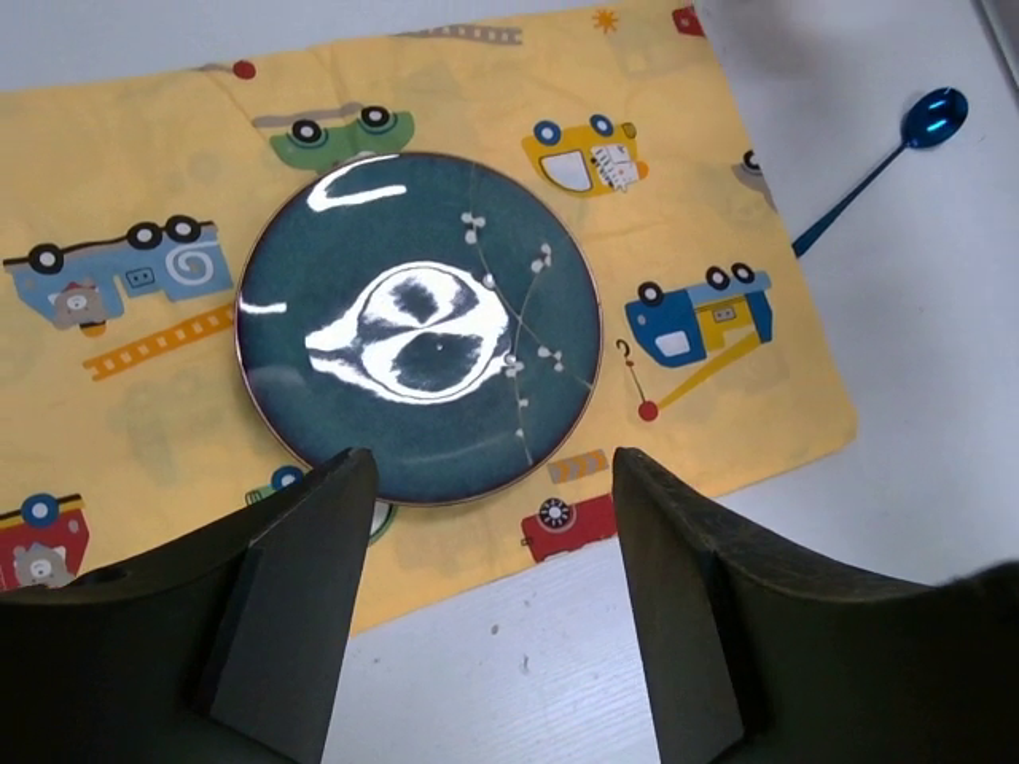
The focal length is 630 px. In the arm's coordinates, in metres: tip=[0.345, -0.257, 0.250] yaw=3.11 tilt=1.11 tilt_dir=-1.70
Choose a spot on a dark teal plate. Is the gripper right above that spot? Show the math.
Dark teal plate: at (419, 317)
Where the gripper would land: (426, 497)
Gap right in the image ≈ -0.005 m
Gap up in the image ≈ 0.110 m
Image right, in the arm's axes = (cos(yaw), sin(yaw)) = (cos(3.11), sin(3.11)) = (-1.000, 0.032)
Image up, in the arm's axes = (-sin(yaw), cos(yaw)) = (-0.032, -1.000)
Move = gap right × image right + gap up × image up = -0.005 × (-1.000, 0.032) + 0.110 × (-0.032, -1.000) = (0.001, -0.110) m
Target = tip + move = (0.345, -0.257) + (0.001, -0.110) = (0.346, -0.367) m
Length of the move = √(0.001² + (-0.110)²) = 0.110 m
Lined up (within 0.02 m)? 0.110 ≥ 0.02, so no
